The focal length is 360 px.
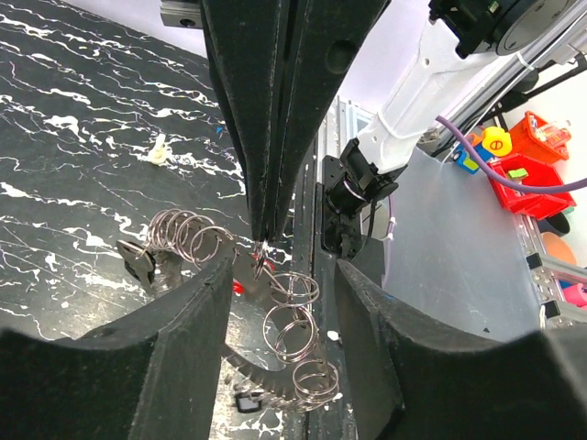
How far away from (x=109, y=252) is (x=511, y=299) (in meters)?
0.698

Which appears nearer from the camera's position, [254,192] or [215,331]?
[215,331]

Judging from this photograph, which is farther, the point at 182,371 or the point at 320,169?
the point at 320,169

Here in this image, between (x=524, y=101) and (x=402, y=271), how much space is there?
1.464 meters

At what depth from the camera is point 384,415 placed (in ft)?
0.228

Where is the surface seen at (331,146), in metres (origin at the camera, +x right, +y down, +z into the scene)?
(0.087, -0.149, 0.696)

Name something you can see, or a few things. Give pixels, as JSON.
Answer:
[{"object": "keyring", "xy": [295, 323]}, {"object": "red key", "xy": [238, 286]}]

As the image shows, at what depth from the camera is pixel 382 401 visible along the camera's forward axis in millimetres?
68

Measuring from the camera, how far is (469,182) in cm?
83.0

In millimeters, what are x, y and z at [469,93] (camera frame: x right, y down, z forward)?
(379, -268, 739)

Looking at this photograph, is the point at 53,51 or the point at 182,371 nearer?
the point at 182,371

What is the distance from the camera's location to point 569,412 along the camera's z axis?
0.030 meters

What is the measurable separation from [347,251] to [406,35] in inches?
16.69

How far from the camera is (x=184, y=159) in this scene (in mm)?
538

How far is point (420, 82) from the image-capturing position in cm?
37.8

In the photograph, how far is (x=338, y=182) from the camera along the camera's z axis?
57.9 cm

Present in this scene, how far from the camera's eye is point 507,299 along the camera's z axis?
2.213 feet

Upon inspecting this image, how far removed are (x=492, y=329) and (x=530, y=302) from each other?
0.152 meters
